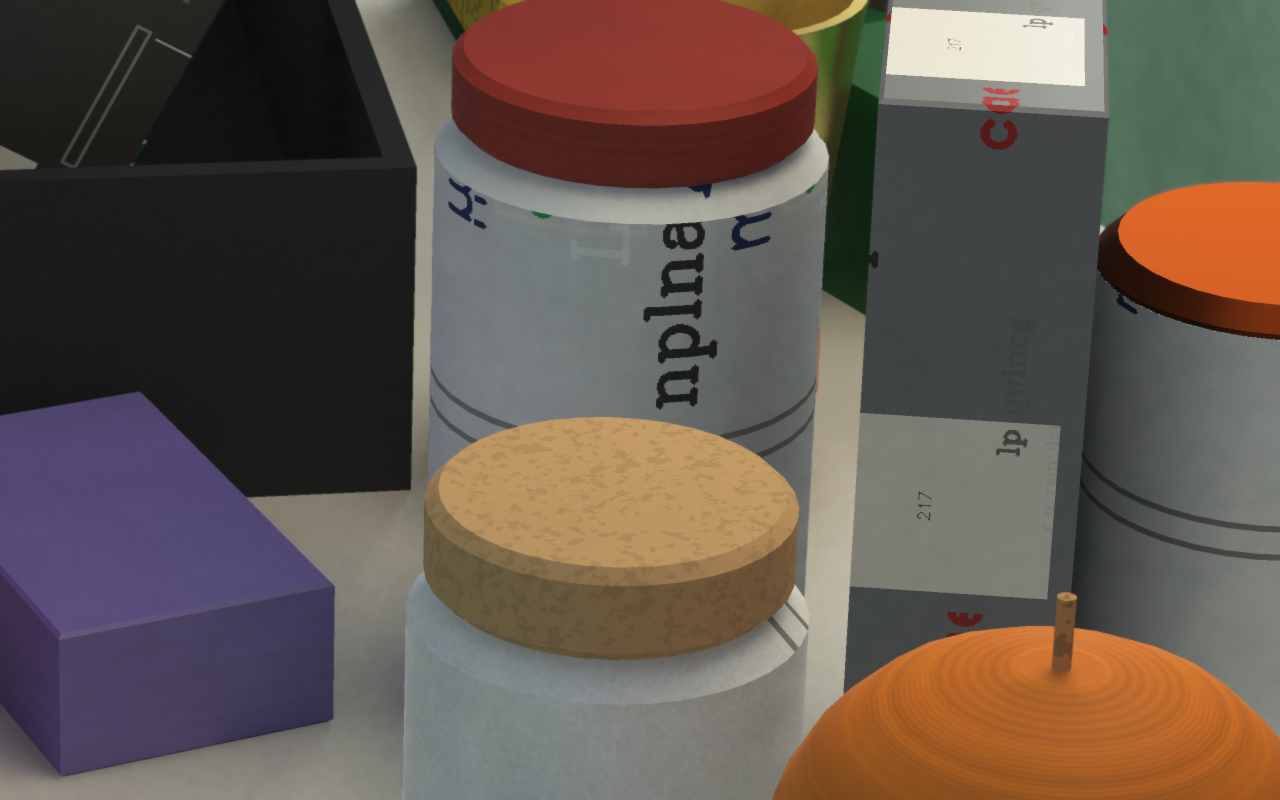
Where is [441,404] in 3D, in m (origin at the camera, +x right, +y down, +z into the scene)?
(-0.037, 0.001, 0.946)

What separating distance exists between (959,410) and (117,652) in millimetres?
196

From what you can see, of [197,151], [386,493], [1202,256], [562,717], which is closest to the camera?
[562,717]

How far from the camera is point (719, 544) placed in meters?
0.73

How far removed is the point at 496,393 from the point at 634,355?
29mm

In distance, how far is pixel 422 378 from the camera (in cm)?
113.5

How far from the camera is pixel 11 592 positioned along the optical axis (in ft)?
3.17

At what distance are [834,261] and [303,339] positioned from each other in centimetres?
16.9

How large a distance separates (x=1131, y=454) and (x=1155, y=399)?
0.52 inches

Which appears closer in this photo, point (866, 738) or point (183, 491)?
point (866, 738)

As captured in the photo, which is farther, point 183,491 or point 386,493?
point 386,493

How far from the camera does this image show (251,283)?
3.460ft

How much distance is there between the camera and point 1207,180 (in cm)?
308.7

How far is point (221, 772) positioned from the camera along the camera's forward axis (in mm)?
964

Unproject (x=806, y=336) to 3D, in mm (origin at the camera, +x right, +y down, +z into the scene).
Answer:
(31, -12, 939)

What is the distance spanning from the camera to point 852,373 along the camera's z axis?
3.759 feet

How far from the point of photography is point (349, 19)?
44.49 inches

